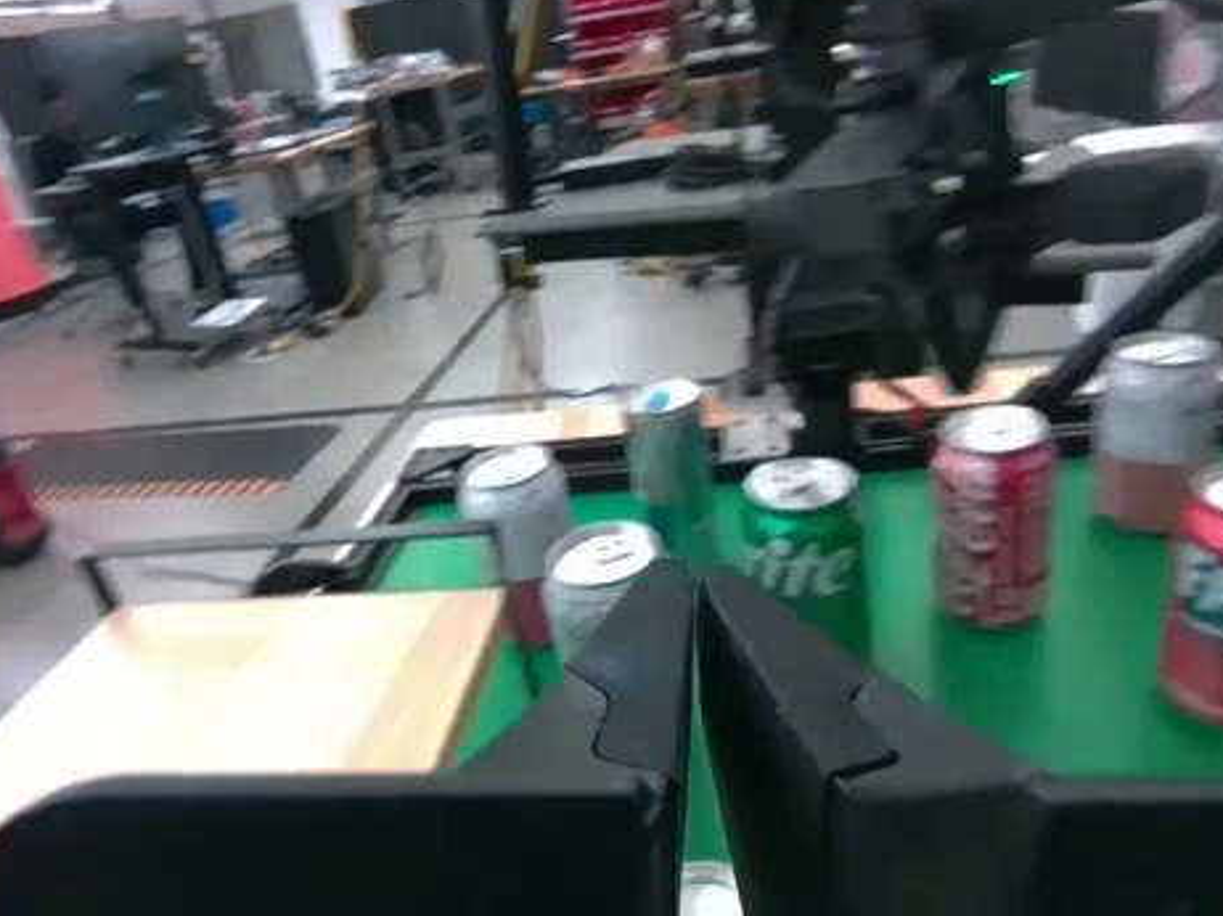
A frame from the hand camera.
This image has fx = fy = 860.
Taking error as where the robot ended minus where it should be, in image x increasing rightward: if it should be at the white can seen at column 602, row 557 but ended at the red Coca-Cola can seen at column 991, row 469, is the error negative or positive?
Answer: positive
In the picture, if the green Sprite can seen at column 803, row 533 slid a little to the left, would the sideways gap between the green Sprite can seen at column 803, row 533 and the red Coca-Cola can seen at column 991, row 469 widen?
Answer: yes
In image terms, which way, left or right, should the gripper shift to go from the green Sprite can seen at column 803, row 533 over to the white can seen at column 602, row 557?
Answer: left
